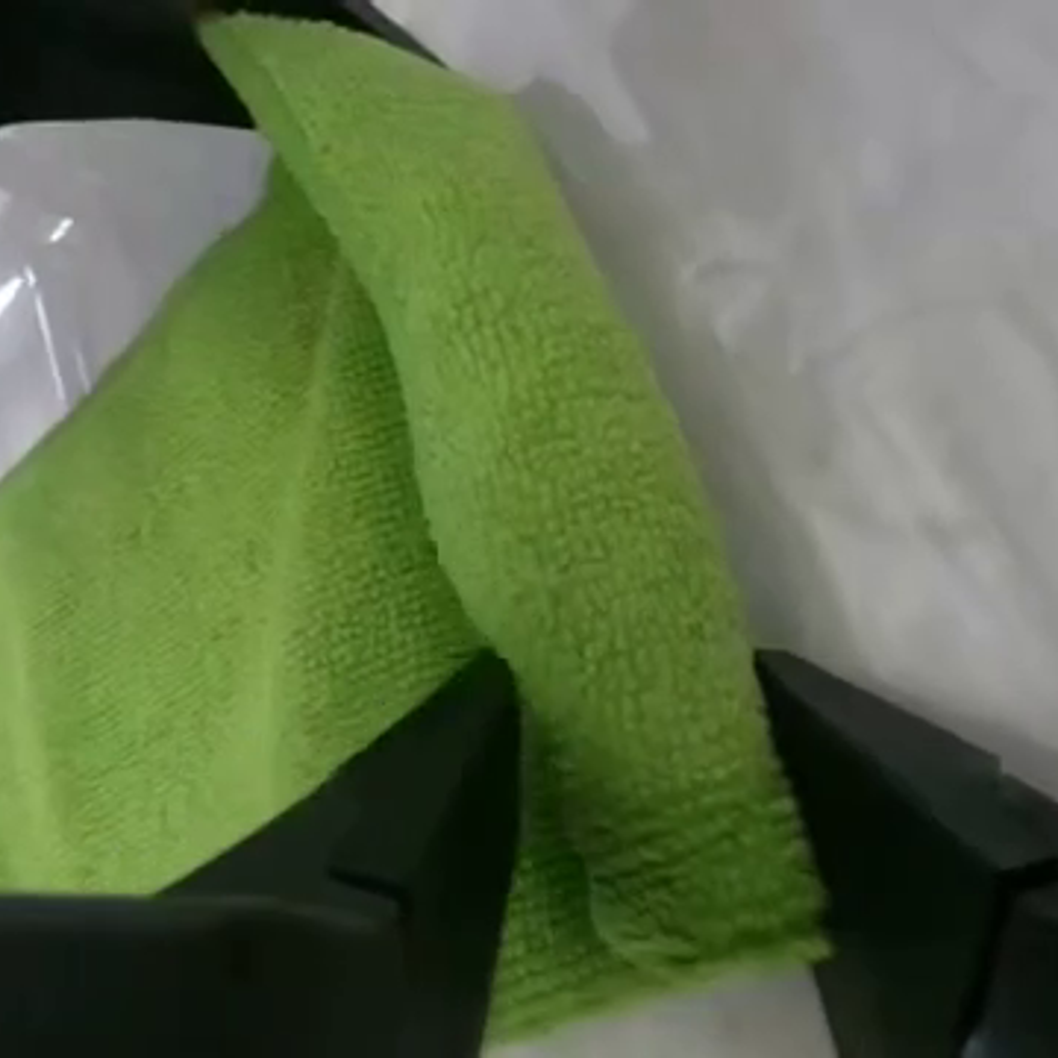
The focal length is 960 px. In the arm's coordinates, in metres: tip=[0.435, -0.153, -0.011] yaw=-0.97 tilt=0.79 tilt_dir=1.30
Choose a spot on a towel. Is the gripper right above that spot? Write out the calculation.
Towel: at (362, 486)
Spot straight below the gripper: (651, 703)
Gap right in the image ≈ -0.043 m
Gap up in the image ≈ 0.032 m
Image right, in the arm's axes = (cos(yaw), sin(yaw)) = (cos(-0.97), sin(-0.97)) = (0.565, -0.825)
Image up, in the arm's axes = (-sin(yaw), cos(yaw)) = (0.825, 0.565)
Move = gap right × image right + gap up × image up = -0.043 × (0.565, -0.825) + 0.032 × (0.825, 0.565) = (0.002, 0.054) m
Goal = tip + move = (0.435, -0.153) + (0.002, 0.054) = (0.437, -0.099) m
Distance to move = √(0.002² + 0.054²) = 0.054 m
Lined up (within 0.02 m)? 0.054 ≥ 0.02, so no
